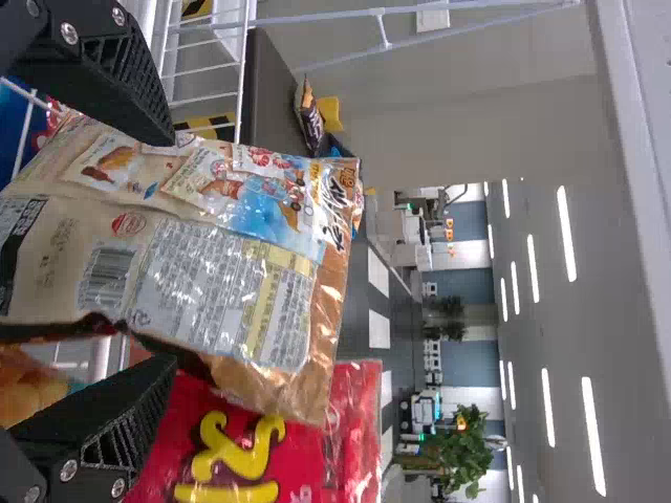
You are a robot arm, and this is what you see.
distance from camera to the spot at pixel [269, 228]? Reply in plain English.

22.1 cm, roughly.

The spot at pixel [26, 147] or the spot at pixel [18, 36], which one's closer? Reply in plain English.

The spot at pixel [18, 36] is nearer.

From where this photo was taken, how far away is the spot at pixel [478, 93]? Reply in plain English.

141.3 cm, roughly.

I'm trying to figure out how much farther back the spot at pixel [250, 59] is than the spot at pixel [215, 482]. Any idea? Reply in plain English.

It's 85.3 cm farther away.

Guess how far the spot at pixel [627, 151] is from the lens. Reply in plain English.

That's 23.0 cm.

